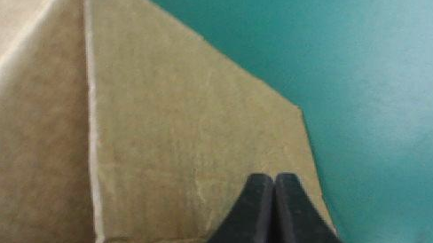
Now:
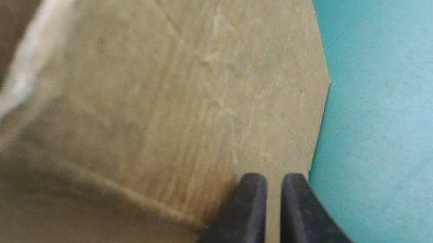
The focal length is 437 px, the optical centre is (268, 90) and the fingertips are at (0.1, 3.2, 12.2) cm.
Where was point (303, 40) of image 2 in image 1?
[264, 112]
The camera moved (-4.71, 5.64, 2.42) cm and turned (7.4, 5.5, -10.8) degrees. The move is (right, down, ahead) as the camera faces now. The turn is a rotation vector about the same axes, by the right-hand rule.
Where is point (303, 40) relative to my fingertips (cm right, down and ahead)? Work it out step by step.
Match in image 1: (264, 112)
Lens distortion: small
Without the rotation = (264, 112) rotated by (-7.4, -5.5, 10.8) degrees = (212, 164)
Shift in y = 164 - 40 = 124 px
Pixels from centre = 164 - 90 = 74 px
Depth = (focal length × move down - pixels from centre × move ahead) / shift = (437 × 5.64 - 74 × 2.42) / 124 = (2464.68 - 179.08) / 124 = 2285.6 / 124 = 18.4 cm
Right of the camera = (x - centre x) × depth / focal length = (303 - 268) × 18.4 / 437 = 1.5 cm
Down from the camera = (y - centre y) × depth / focal length = (40 - 90) × 18.4 / 437 = -2.1 cm
From the fingertips = (right, down, depth) - fingertips = (1.5, -2.1, 18.4) - (0.1, 3.2, 12.2) = (1.4, -5.3, 6.2) cm
If I closed now, would that point be between the fingertips? no
